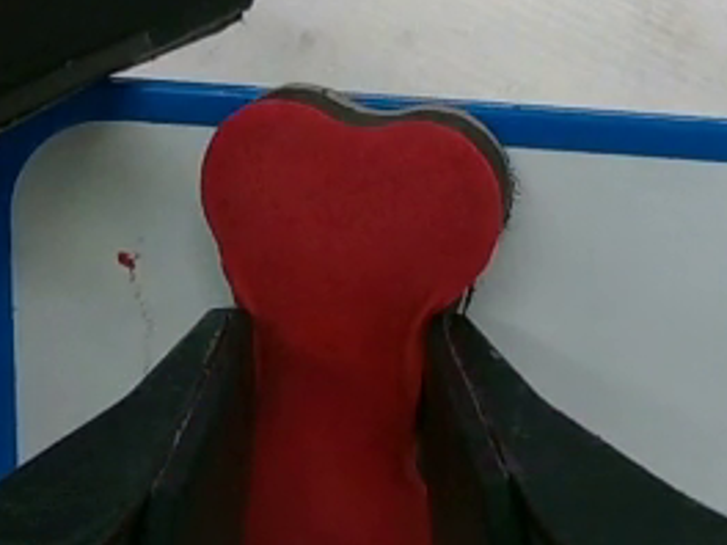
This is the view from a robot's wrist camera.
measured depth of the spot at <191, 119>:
155 millimeters
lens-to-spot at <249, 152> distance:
134 millimeters
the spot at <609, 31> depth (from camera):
319 millimeters
